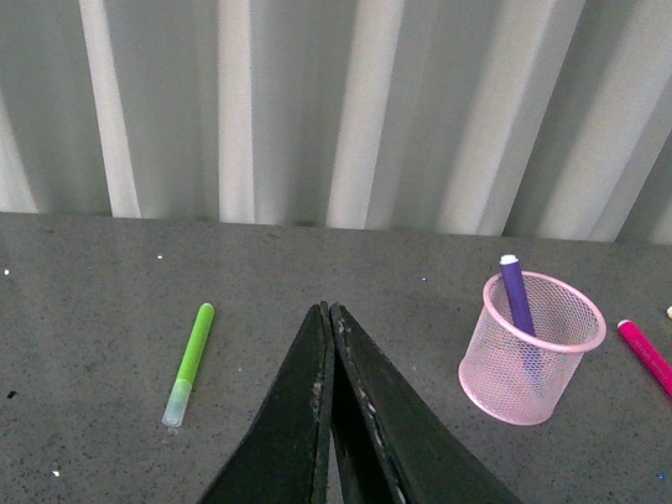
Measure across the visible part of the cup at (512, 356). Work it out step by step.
True size ≈ 12.6 cm
Edge pixels: (479, 406), (563, 284)
Apparent size = sqrt((563 - 479)^2 + (406 - 284)^2) = 148 px
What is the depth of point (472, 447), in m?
0.39
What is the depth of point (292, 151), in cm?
63.0
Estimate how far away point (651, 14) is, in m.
0.52
